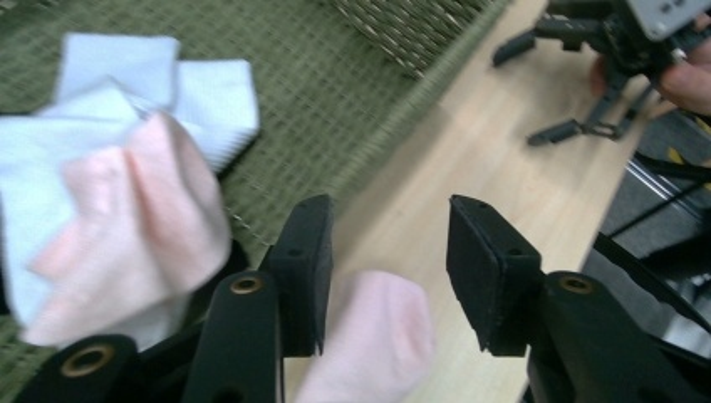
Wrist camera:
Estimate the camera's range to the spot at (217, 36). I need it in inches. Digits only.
10.9
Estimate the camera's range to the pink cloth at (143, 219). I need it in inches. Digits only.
7.0
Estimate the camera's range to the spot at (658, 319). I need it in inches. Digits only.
15.4
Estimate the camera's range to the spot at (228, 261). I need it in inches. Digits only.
8.9
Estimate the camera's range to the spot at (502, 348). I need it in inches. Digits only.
3.1
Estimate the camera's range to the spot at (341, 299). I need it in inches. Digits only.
9.9
